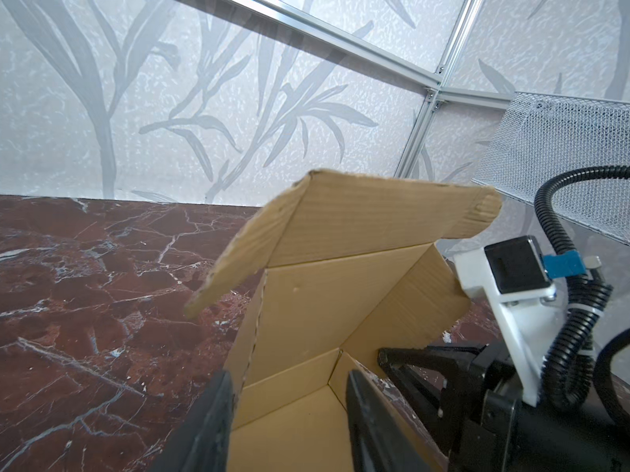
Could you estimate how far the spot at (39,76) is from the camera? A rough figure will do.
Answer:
It's roughly 15 inches from the lens.
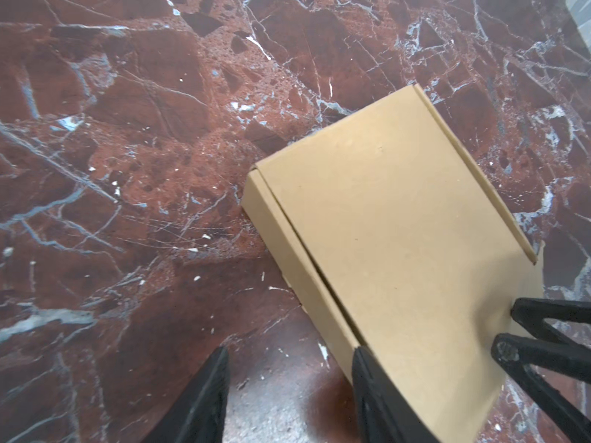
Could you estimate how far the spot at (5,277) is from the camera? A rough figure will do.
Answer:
It's roughly 5 inches from the lens.
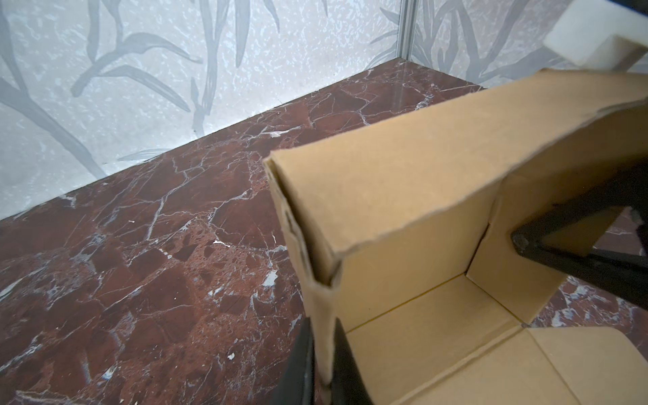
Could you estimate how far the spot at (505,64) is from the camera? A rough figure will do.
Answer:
It's roughly 20 inches from the lens.
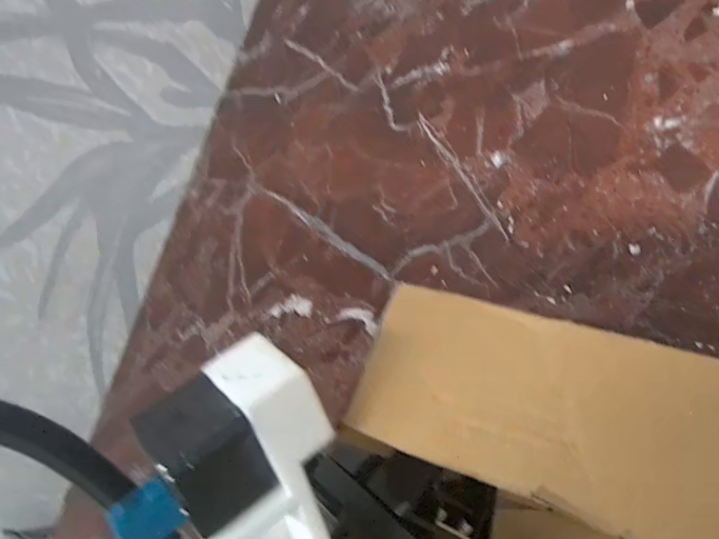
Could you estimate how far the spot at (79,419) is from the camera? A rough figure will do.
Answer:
It's roughly 30 inches from the lens.
